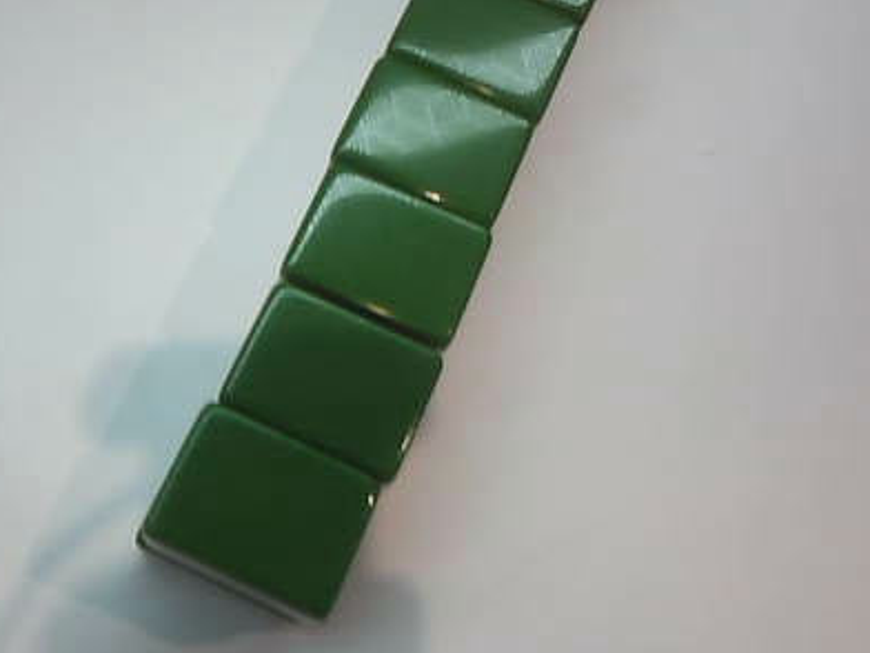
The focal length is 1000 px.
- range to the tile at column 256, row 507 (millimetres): 218
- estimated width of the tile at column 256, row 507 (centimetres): 4
